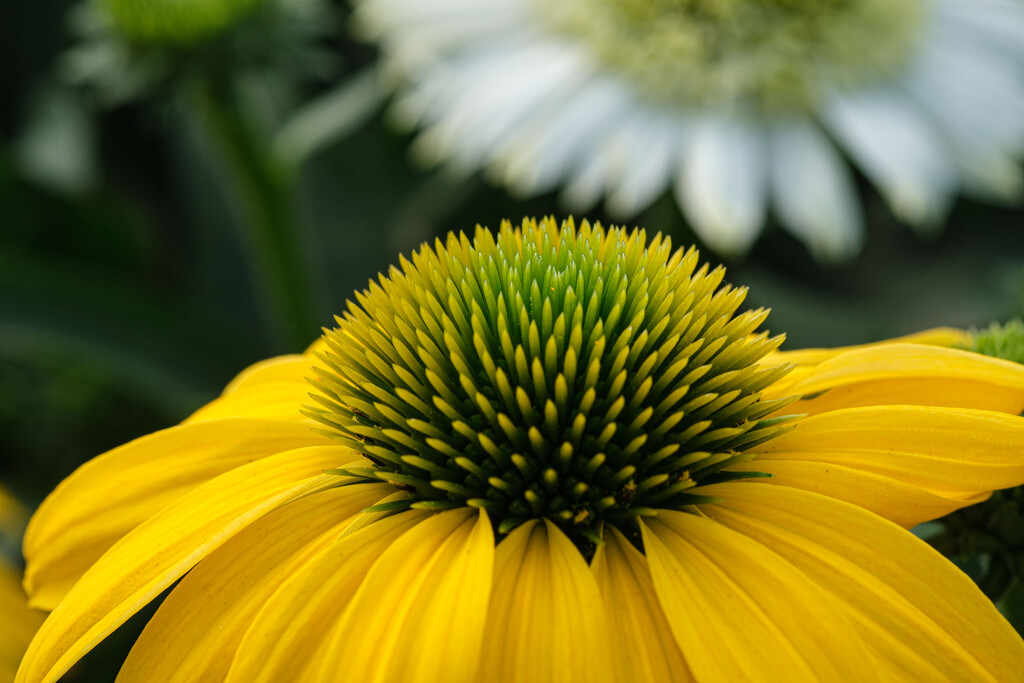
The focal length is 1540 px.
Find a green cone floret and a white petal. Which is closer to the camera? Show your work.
Green cone floret: at (550, 378), depth ≈ 10.6 cm
White petal: at (496, 98), depth ≈ 16.2 cm
Compare the depths: 10.6 < 16.2
Closer to the camera: green cone floret
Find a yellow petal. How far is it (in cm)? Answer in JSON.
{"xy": [137, 493], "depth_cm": 11.0}
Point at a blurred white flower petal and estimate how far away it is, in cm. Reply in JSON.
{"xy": [814, 190], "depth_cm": 15.4}
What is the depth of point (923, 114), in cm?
16.1
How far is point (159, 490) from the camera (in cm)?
11.0
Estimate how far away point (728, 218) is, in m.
0.15
